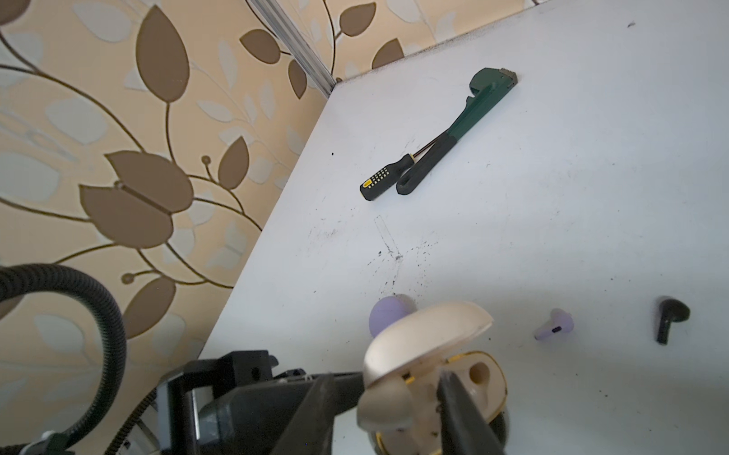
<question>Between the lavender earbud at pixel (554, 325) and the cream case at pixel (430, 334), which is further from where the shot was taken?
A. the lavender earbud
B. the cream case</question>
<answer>A. the lavender earbud</answer>
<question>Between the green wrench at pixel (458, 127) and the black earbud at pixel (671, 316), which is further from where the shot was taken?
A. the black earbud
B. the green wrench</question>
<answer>B. the green wrench</answer>
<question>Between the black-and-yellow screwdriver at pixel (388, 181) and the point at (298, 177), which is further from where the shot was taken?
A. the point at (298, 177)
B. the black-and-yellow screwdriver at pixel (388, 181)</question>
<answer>A. the point at (298, 177)</answer>
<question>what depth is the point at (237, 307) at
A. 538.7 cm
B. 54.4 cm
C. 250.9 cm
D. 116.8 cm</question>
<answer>B. 54.4 cm</answer>
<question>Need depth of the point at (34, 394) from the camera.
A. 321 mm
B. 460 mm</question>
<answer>B. 460 mm</answer>
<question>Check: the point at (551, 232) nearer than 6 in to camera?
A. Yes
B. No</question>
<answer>B. No</answer>
